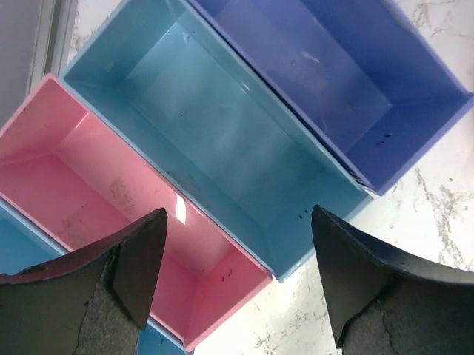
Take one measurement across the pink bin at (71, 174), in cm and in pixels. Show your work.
Physical size ≈ 16.4 cm
Edges: (9, 120), (227, 317)
Size in pixels = √((227 - 9)² + (317 - 120)²) = 294 px
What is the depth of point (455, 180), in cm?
24.2
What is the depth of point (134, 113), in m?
0.204
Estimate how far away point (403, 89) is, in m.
0.194
